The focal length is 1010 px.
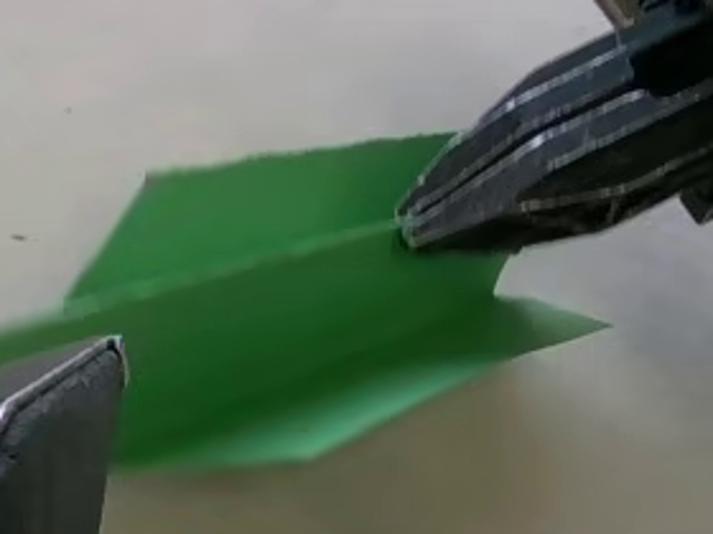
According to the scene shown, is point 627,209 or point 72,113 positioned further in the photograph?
point 72,113

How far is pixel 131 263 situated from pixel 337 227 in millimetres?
43

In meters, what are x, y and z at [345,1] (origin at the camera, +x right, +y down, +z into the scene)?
(-0.003, -0.077, 0.296)

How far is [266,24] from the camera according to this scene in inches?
11.11

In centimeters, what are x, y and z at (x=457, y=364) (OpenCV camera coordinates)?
(2.1, 2.1, 20.9)

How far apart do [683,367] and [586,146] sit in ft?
0.252

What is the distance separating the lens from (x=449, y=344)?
0.704 ft

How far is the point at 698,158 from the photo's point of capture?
0.187 m

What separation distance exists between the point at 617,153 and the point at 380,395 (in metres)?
0.064

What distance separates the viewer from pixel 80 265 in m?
0.214

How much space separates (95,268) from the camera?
213 millimetres

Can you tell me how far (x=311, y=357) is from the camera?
0.196 m

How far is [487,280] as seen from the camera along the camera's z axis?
22.5 cm

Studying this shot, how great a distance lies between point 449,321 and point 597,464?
0.044m

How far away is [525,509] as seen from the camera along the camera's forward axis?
0.203 meters

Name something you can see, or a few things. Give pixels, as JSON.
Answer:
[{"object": "airplane", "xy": [243, 339]}]
